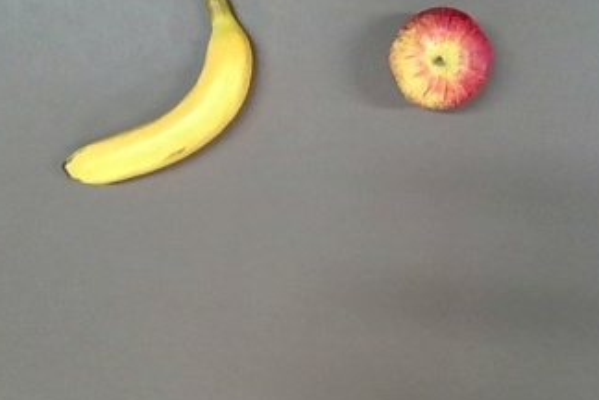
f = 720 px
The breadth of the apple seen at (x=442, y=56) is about 73mm.
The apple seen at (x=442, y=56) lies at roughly 517mm from the camera.
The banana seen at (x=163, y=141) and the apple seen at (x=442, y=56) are 224mm apart.
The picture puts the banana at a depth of 567mm.
